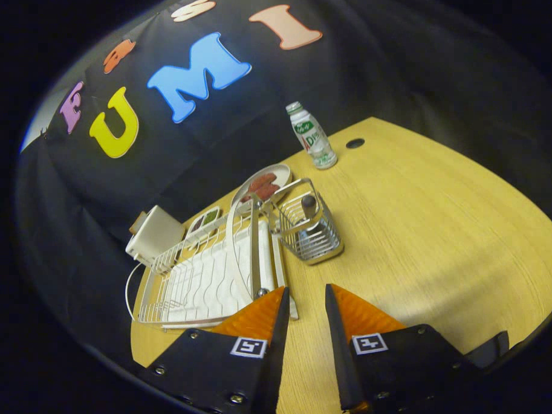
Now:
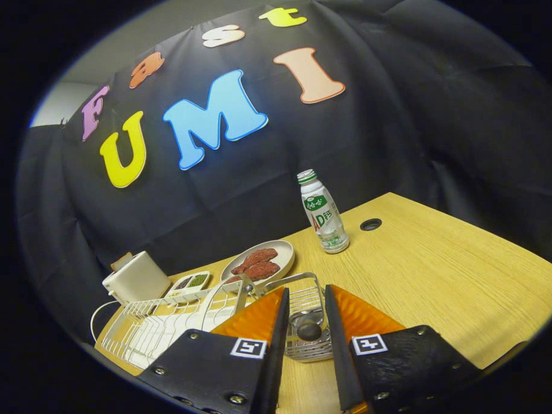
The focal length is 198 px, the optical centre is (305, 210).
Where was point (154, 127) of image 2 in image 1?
[140, 95]
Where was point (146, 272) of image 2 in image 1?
[162, 225]
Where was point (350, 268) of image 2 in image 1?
[341, 180]
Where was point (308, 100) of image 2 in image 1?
[287, 47]
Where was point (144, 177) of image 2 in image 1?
[140, 141]
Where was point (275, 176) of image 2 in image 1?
[265, 111]
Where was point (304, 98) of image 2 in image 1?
[283, 46]
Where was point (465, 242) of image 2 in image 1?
[434, 159]
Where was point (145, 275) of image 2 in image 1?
[162, 228]
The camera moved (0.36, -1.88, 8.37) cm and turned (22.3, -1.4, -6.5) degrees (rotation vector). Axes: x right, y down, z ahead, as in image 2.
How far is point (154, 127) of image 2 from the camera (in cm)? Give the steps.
In image 1: (140, 95)
Lens distortion: too large to triangulate
Depth by eye ~ 53.4 cm
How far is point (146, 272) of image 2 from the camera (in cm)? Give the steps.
In image 1: (162, 225)
Lens distortion: too large to triangulate
Depth by eye ~ 44.9 cm
